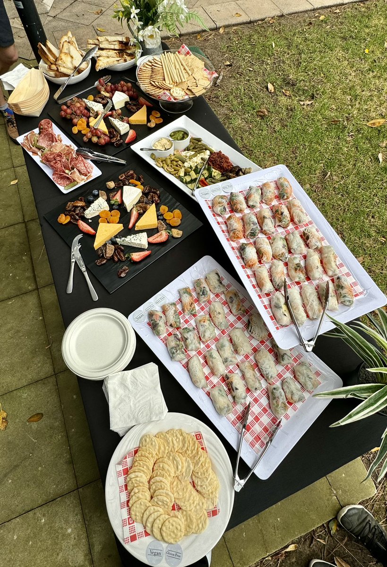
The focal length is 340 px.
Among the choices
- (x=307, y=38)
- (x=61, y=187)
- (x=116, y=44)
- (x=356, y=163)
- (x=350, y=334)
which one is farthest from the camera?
(x=307, y=38)

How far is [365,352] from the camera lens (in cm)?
129

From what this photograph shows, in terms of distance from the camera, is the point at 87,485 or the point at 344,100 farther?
the point at 344,100

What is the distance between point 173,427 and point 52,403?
1.50 meters

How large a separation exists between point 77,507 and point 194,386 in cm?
140

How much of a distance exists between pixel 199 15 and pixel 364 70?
2.29m

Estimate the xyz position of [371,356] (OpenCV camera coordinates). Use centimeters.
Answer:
(66, 27, 127)

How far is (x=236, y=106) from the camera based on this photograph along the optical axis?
3932 millimetres

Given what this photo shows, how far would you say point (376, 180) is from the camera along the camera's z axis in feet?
11.5

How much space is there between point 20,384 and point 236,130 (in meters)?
3.22

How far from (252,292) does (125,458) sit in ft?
2.66

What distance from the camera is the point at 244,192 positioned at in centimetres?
177

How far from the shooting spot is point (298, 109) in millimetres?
3955

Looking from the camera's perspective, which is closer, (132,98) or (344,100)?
(132,98)

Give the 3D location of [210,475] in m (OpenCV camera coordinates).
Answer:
(0.06, 0.67, 1.21)

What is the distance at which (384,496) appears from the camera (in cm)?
225

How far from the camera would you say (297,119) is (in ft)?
12.7

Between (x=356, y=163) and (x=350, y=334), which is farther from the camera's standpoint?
(x=356, y=163)

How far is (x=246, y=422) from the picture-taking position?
4.40 ft

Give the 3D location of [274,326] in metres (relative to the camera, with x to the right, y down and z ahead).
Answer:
(0.33, 0.18, 1.41)

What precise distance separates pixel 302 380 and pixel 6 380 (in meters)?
2.16

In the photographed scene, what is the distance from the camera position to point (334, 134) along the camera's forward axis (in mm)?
3781

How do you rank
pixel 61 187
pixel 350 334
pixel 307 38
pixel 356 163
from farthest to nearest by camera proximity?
pixel 307 38
pixel 356 163
pixel 61 187
pixel 350 334
